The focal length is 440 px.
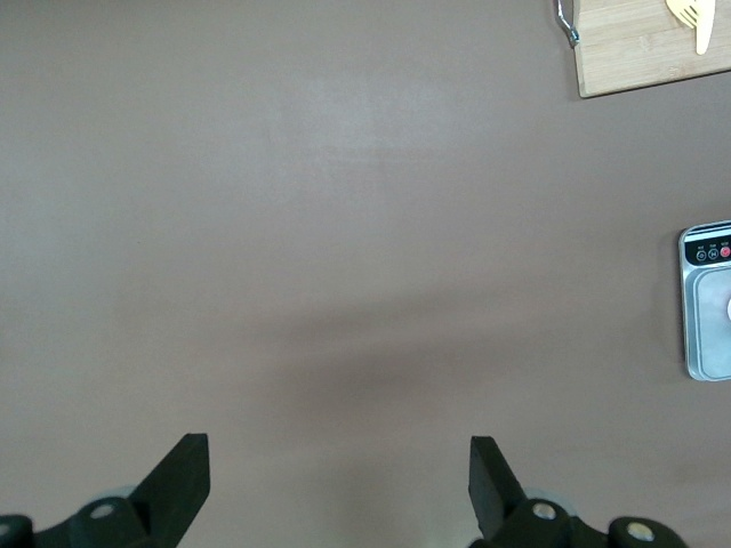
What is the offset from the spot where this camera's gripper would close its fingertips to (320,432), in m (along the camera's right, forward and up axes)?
(-0.056, 0.440, -0.147)

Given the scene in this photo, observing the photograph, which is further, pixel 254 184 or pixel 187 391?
pixel 187 391

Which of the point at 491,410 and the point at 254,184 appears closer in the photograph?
the point at 254,184

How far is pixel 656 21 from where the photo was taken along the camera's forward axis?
0.509 metres

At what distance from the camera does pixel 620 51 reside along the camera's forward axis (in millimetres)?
516

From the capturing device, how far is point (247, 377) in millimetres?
592

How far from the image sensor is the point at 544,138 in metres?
0.540

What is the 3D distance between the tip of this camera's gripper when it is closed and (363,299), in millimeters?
411

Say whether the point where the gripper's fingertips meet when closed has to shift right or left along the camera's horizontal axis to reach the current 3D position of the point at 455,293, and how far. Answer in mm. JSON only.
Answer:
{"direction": "right", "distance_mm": 121}

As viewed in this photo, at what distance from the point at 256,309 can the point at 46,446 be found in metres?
0.361

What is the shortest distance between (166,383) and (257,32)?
46.2 cm

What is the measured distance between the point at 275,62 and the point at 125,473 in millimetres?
588

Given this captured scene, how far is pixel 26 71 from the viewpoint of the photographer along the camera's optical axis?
0.531 metres

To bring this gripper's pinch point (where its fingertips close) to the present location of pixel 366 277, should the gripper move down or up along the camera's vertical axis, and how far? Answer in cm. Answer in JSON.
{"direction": "up", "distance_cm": 6.4}

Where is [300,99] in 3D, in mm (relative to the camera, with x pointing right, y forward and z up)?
(-82, 534, 217)

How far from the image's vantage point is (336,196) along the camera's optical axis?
553mm

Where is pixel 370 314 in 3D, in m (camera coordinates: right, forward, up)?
(0.002, 0.577, -0.046)

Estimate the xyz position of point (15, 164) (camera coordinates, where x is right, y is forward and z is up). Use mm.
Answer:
(-442, 549, 143)

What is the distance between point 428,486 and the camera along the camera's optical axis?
0.616 m

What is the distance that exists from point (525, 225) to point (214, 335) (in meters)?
0.427

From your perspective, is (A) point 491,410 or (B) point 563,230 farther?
(A) point 491,410

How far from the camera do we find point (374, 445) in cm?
60.7

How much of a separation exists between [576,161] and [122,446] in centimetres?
71.1

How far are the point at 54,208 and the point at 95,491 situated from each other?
0.397 meters

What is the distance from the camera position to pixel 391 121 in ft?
1.765
